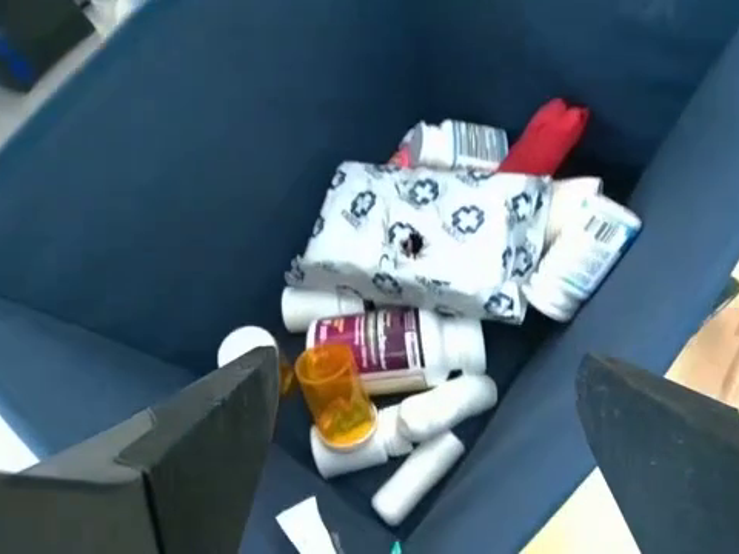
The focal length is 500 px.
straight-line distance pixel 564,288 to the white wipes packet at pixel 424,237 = 0.110 metres.
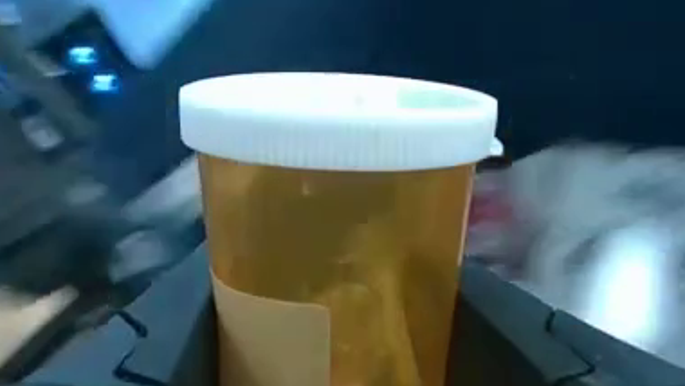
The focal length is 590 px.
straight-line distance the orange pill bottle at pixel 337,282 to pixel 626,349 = 0.033 metres.
